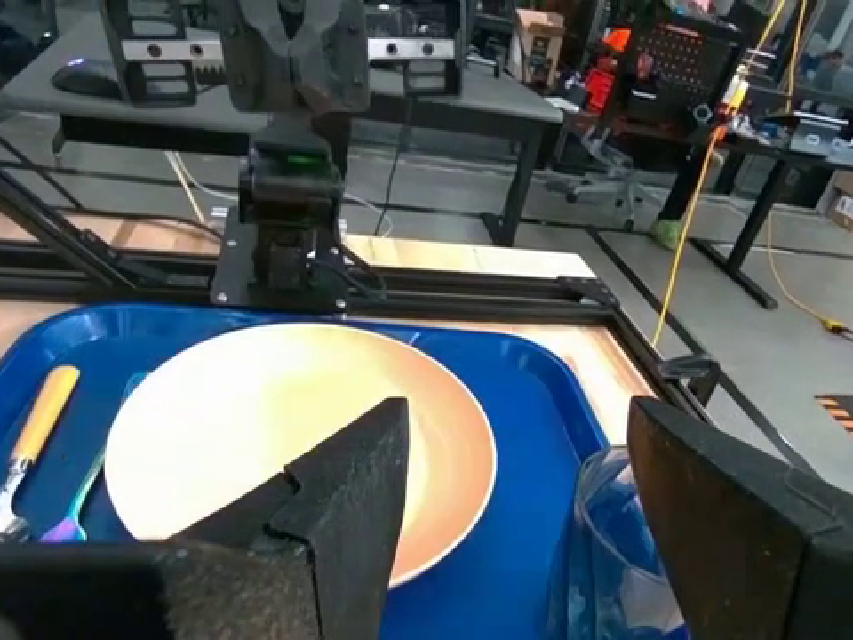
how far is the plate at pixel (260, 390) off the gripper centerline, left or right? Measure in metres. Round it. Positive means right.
-0.17
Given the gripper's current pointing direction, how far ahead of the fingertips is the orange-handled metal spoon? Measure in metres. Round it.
0.16
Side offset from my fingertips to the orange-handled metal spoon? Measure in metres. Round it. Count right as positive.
-0.27
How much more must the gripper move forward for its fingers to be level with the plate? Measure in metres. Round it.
0.30
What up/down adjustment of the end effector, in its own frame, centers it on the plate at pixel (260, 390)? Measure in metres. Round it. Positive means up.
-0.15
